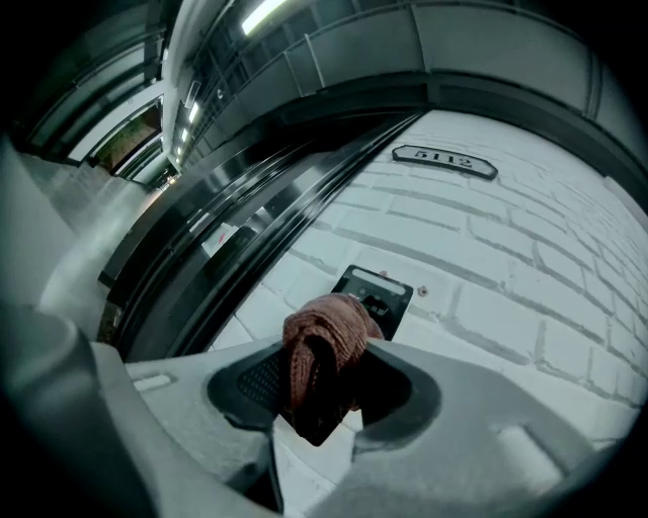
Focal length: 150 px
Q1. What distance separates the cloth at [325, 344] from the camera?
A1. Roughly 6.7 cm.

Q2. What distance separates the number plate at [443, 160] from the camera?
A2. Roughly 27.3 cm.

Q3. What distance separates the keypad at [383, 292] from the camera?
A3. Roughly 13.6 cm.

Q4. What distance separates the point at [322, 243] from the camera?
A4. Roughly 23.1 cm.

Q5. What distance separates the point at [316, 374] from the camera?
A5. Roughly 6.8 cm.

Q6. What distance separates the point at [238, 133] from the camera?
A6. Roughly 219.4 cm.

